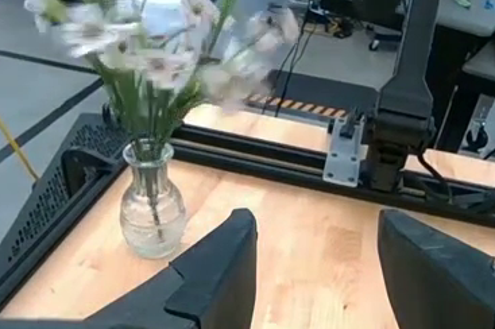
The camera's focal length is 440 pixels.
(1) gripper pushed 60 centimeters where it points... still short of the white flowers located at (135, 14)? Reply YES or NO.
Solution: NO
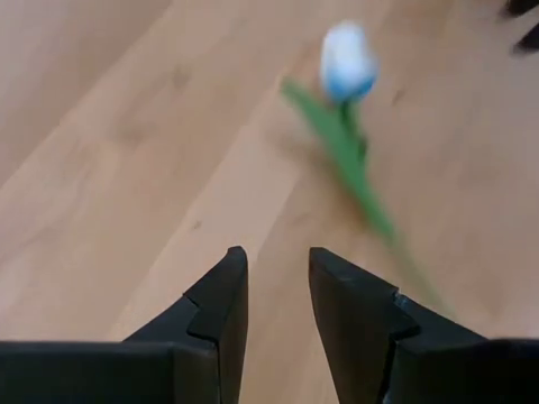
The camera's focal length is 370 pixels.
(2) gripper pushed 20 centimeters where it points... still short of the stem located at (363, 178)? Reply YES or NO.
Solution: NO
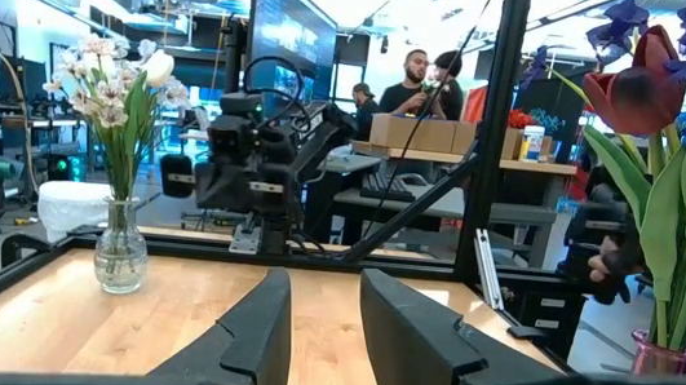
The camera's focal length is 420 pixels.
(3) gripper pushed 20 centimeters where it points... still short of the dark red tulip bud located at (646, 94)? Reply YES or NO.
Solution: NO
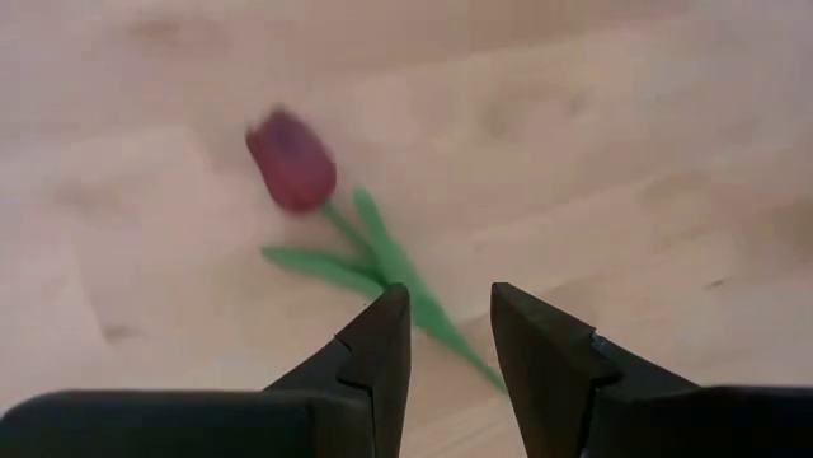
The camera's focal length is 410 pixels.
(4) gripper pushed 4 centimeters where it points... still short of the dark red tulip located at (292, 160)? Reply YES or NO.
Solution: YES
